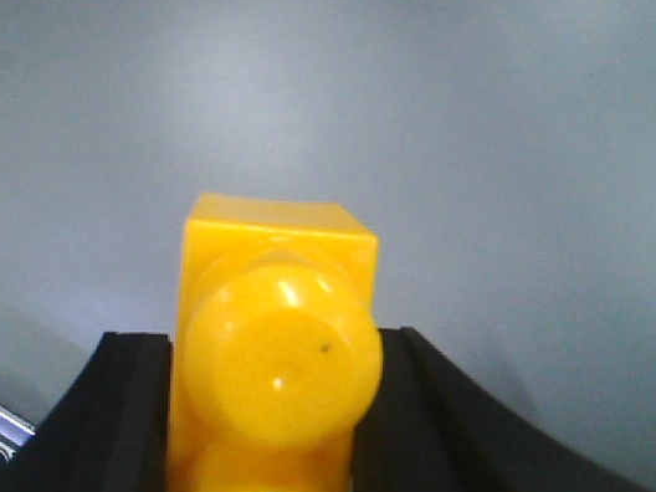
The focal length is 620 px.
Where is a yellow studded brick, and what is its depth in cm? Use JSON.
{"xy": [277, 295], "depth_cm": 9.4}
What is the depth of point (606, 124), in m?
1.06
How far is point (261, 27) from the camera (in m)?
1.07
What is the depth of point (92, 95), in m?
1.08
